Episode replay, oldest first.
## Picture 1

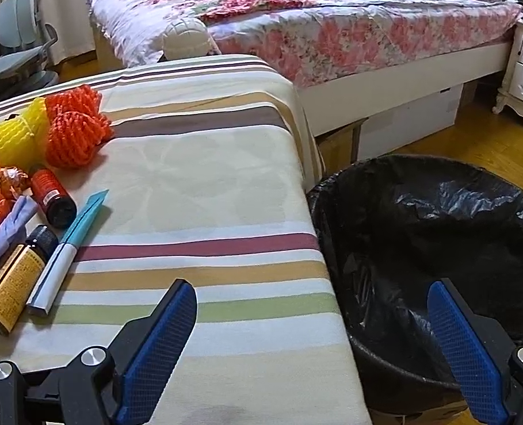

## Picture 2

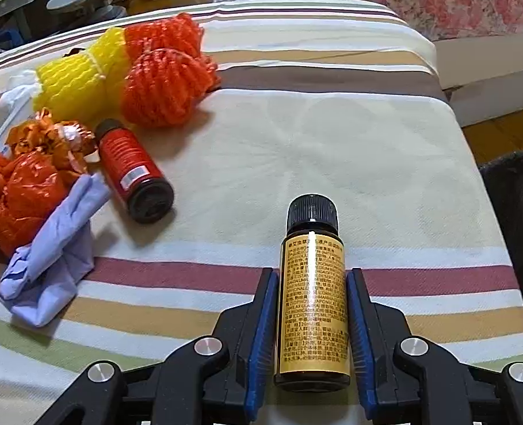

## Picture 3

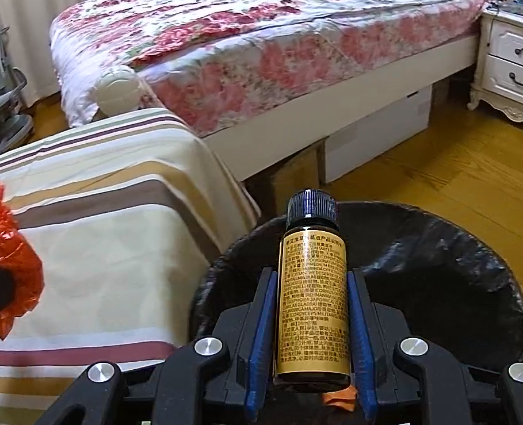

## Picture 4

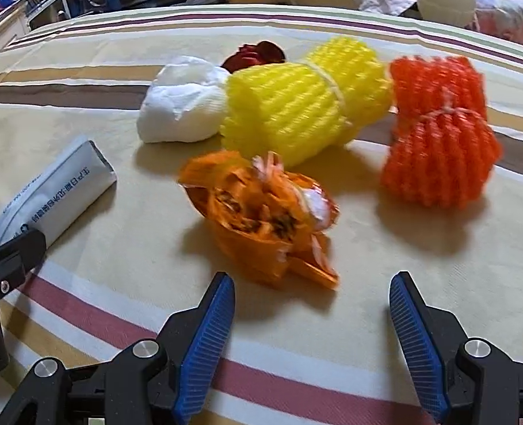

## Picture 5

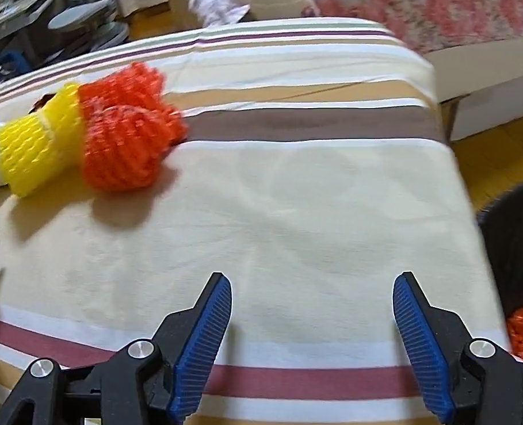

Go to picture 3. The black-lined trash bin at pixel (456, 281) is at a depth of 29 cm.
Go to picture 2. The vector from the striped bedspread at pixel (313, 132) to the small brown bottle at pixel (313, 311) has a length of 11 cm.
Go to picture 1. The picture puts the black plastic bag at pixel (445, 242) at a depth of 36 cm.
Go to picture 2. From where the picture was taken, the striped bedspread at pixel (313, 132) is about 19 cm away.
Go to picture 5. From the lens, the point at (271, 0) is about 47 cm away.
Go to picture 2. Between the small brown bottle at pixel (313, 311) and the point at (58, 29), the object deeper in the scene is the point at (58, 29).
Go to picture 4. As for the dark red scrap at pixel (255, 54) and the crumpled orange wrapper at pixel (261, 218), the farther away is the dark red scrap.
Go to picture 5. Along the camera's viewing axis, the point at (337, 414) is 10 cm out.
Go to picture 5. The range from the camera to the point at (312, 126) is 20 cm.
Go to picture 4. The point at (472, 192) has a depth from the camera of 12 cm.
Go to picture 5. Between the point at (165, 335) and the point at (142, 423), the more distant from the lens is the point at (165, 335).
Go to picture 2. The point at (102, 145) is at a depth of 17 cm.
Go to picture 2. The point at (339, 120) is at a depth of 19 cm.
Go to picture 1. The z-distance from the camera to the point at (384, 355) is 31 cm.
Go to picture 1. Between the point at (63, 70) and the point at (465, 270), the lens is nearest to the point at (465, 270).
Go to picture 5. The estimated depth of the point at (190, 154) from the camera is 20 cm.
